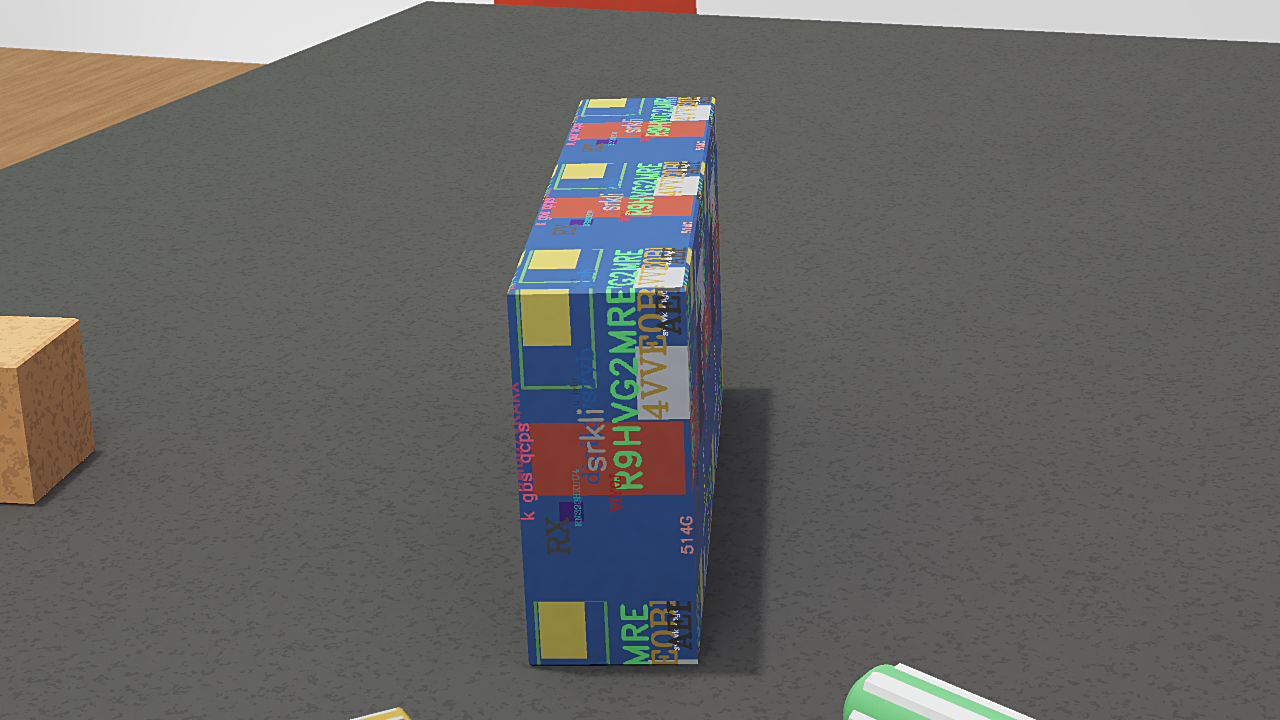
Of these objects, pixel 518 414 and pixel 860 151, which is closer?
pixel 518 414

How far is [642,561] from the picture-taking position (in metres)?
0.517

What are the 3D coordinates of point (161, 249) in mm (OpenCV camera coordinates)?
(-174, -40, 851)

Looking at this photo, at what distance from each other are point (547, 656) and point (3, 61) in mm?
5441

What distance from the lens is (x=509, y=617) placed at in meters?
0.552

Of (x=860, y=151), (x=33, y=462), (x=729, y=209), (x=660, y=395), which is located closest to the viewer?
(x=660, y=395)

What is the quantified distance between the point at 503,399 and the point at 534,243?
166 mm

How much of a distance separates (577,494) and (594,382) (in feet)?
0.087

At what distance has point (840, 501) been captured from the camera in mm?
610

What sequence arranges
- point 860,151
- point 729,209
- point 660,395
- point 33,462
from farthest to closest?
point 860,151
point 729,209
point 33,462
point 660,395

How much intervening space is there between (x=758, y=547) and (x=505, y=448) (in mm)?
99

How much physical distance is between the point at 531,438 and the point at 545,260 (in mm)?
40

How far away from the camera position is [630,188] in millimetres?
571

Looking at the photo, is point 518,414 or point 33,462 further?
point 33,462

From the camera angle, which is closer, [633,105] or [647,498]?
[647,498]

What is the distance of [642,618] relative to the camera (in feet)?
1.711

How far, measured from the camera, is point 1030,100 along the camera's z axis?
39.92 inches

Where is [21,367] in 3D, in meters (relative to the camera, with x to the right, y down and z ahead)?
(-0.163, 0.002, 0.617)

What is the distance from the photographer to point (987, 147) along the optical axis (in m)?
0.942

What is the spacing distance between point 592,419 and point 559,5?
2.290 metres

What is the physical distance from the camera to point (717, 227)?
662 millimetres

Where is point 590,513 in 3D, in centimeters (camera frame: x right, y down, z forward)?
(-1.1, 3.4, 51.4)

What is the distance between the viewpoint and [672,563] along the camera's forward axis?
0.516 m
